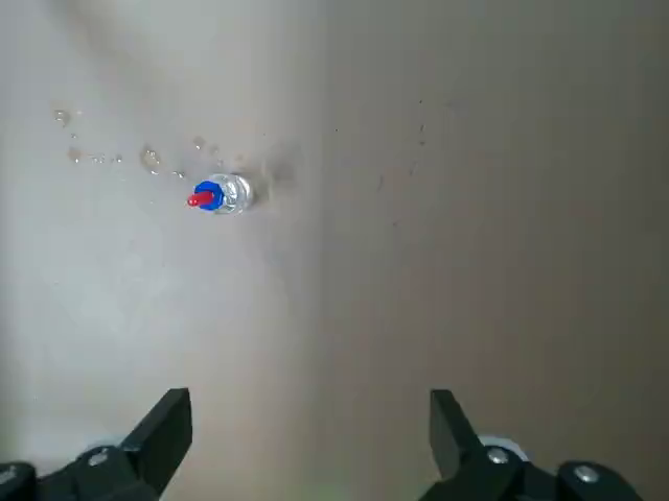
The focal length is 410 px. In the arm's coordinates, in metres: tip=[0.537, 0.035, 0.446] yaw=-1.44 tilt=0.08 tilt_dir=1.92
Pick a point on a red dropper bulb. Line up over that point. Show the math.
Red dropper bulb: pixel (205, 197)
Spot straight below the gripper: (355, 249)
Offset right in the image ≈ -0.172 m
Offset up in the image ≈ 0.076 m
Image right, in the arm's axes = (cos(yaw), sin(yaw)) = (cos(-1.44), sin(-1.44)) = (0.130, -0.991)
Image up, in the arm's axes = (-sin(yaw), cos(yaw)) = (0.991, 0.130)
Move = offset right × image right + offset up × image up = -0.172 × (0.130, -0.991) + 0.076 × (0.991, 0.130) = (0.053, 0.180) m
New position = tip + move = (0.537, 0.035) + (0.053, 0.180) = (0.590, 0.215) m
Length of the move = √(0.053² + 0.180²) = 0.188 m
Lined up before moving (within 0.02 m)? 0.188 ≥ 0.02, so no
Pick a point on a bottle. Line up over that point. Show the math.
Bottle: pixel (226, 193)
Spot straight below the gripper: (355, 249)
Offset right in the image ≈ -0.159 m
Offset up in the image ≈ 0.080 m
Image right, in the arm's axes = (cos(yaw), sin(yaw)) = (cos(-1.44), sin(-1.44)) = (0.130, -0.991)
Image up, in the arm's axes = (-sin(yaw), cos(yaw)) = (0.991, 0.130)
Move = offset right × image right + offset up × image up = -0.159 × (0.130, -0.991) + 0.080 × (0.991, 0.130) = (0.059, 0.168) m
New position = tip + move = (0.537, 0.035) + (0.059, 0.168) = (0.596, 0.203) m
Length of the move = √(0.059² + 0.168²) = 0.178 m
Lined up before moving (within 0.02 m)? 0.178 ≥ 0.02, so no
